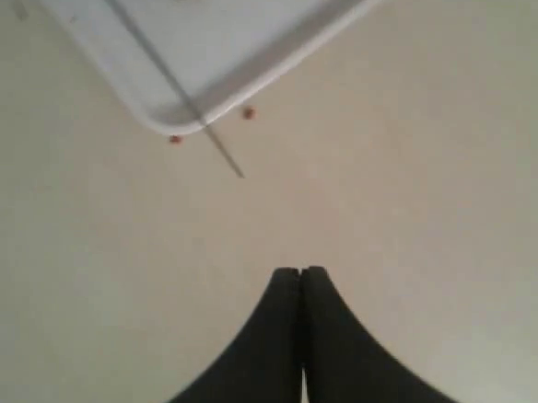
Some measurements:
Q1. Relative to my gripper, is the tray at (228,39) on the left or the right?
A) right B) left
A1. B) left

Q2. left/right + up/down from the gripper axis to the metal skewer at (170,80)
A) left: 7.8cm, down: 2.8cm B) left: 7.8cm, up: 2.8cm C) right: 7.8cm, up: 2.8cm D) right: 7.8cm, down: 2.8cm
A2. B) left: 7.8cm, up: 2.8cm

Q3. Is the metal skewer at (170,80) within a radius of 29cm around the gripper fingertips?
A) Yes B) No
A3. A) Yes

